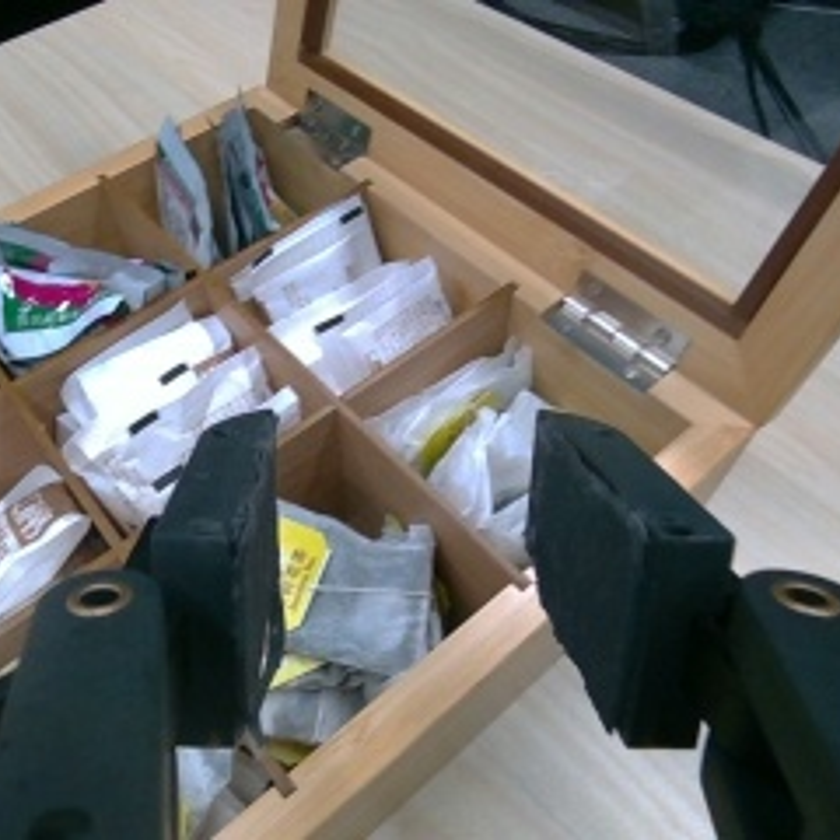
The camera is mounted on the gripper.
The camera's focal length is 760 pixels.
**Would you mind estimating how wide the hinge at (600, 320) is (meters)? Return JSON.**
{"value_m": 0.018}

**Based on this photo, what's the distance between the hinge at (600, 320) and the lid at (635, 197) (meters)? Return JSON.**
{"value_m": 0.178}

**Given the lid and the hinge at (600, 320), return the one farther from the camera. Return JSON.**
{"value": "lid"}

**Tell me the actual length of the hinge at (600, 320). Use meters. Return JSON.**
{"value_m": 0.037}

